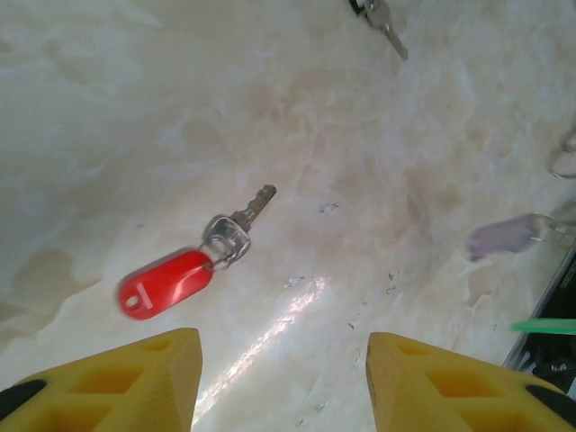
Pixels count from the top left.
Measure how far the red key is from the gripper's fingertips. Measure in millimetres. 102 mm
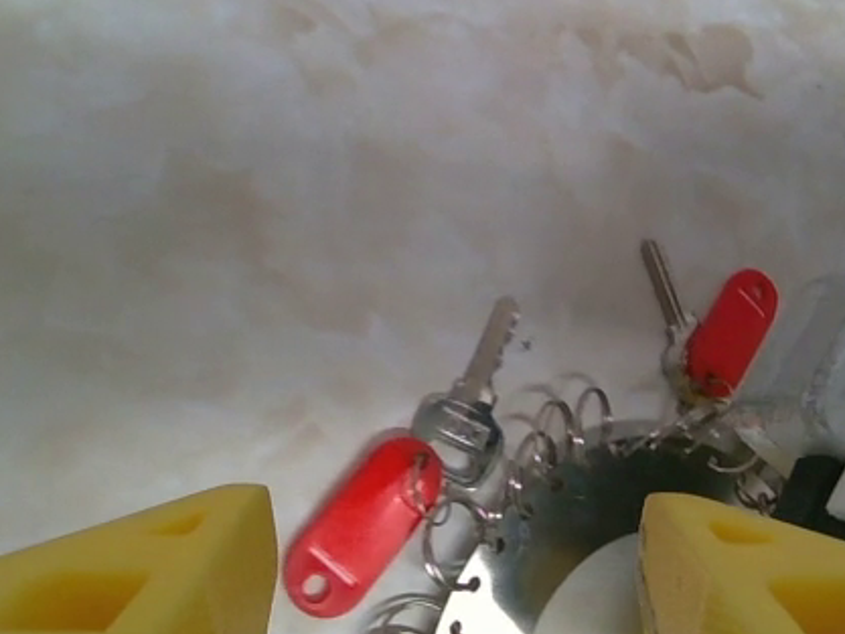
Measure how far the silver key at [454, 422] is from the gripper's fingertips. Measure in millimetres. 122 mm
